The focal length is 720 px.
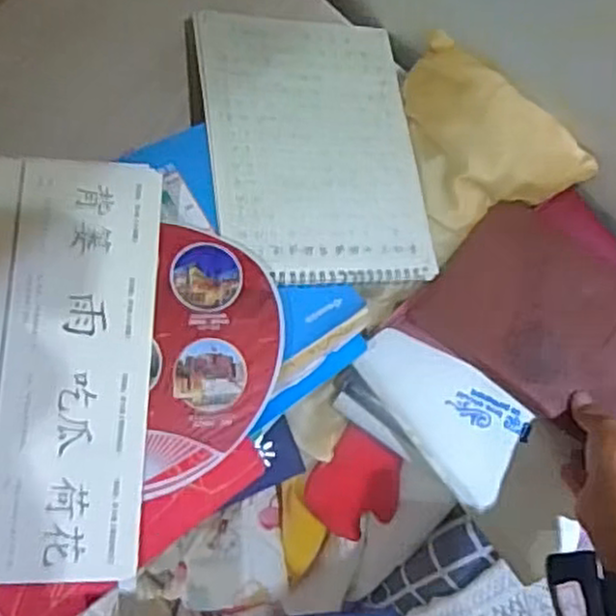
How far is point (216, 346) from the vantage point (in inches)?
21.94

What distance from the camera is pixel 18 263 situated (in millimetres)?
540

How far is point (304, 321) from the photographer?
0.60 metres

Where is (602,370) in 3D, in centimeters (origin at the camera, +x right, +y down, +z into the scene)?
(25.7, 5.5, 62.0)

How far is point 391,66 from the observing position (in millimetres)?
697

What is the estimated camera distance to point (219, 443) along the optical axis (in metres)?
0.55

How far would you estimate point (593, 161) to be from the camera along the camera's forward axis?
0.62 m

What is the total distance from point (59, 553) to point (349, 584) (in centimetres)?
55.7

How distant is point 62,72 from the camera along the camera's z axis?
677 mm

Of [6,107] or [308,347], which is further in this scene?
[6,107]

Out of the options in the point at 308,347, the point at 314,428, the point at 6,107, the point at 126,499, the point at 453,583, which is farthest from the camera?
the point at 453,583

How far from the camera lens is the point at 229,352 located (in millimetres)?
558

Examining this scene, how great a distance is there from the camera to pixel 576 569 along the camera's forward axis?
0.43 metres

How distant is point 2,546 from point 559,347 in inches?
18.36

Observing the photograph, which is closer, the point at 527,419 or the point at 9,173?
the point at 9,173

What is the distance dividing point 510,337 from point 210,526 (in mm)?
515

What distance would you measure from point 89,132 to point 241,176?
0.559 feet

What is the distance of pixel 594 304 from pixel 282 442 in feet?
1.02

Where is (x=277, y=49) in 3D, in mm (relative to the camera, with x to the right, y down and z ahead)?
(-28, -239, 668)

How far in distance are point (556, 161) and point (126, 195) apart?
1.192ft

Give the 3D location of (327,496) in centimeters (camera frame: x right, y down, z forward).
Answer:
(2.3, 21.4, 81.8)

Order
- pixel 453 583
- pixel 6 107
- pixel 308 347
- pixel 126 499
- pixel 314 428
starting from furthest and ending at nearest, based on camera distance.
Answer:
pixel 453 583 > pixel 314 428 > pixel 6 107 > pixel 308 347 > pixel 126 499
